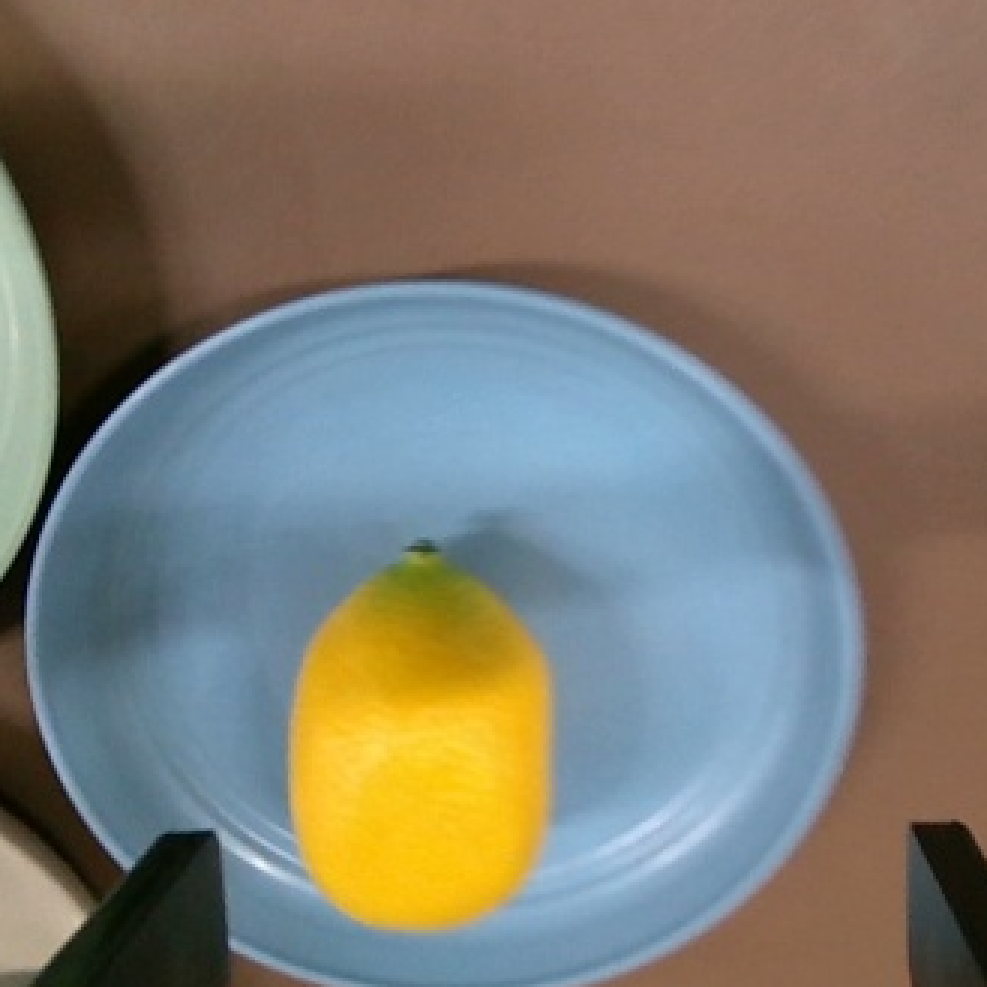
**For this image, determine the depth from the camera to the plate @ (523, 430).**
10.8 inches

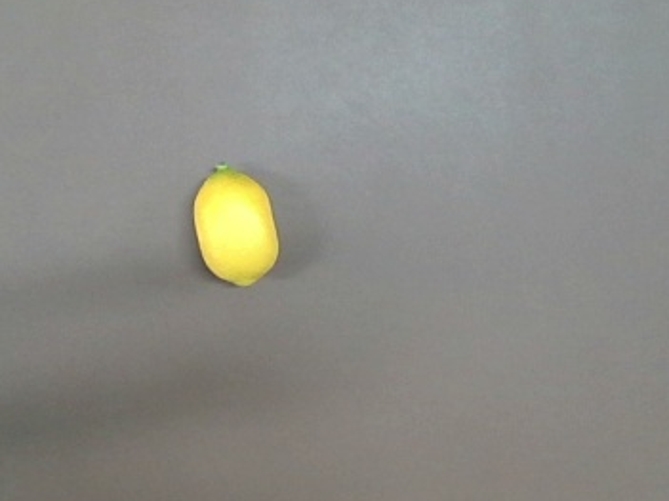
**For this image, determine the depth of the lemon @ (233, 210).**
21.2 inches

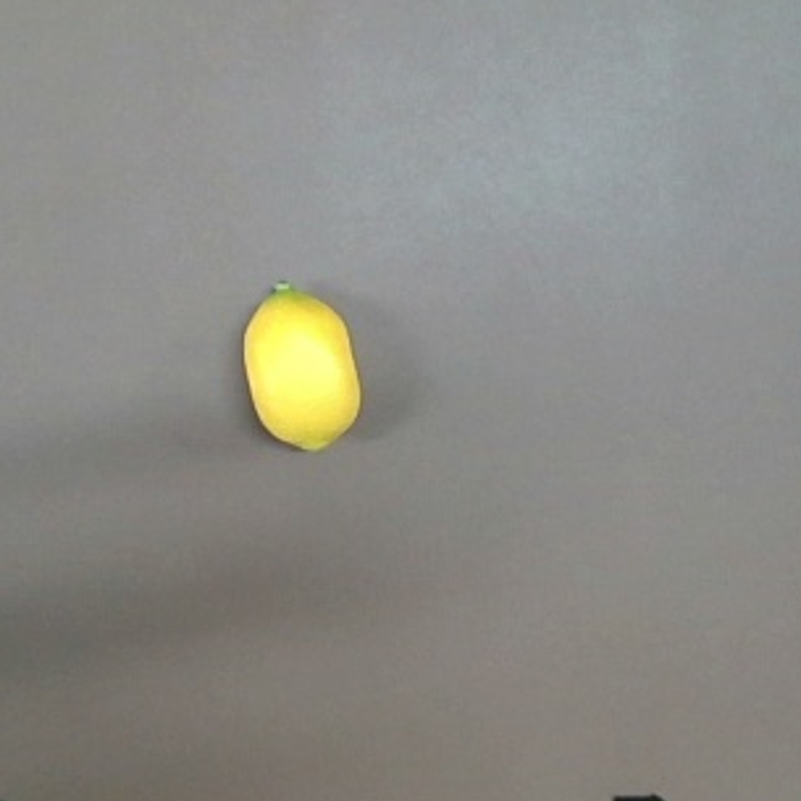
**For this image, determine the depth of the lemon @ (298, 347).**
21.2 inches

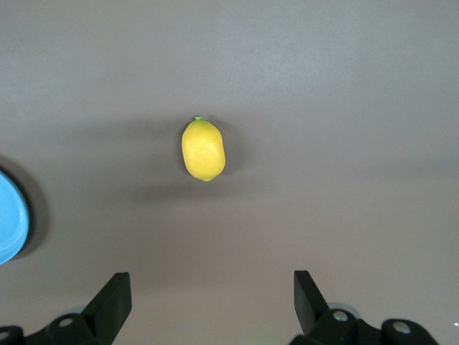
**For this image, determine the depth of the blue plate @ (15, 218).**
17.8 inches

